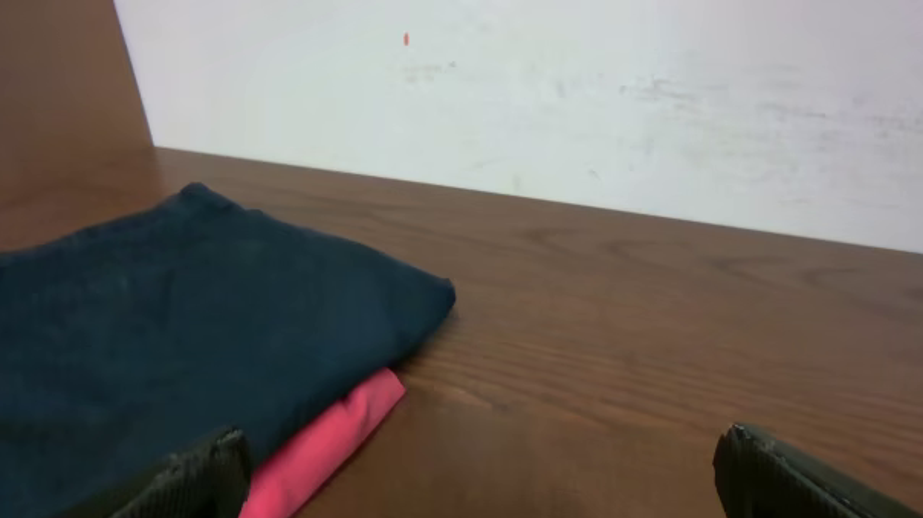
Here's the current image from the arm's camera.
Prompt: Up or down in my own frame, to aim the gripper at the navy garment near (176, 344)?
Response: down

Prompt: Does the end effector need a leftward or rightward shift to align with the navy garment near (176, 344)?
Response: left

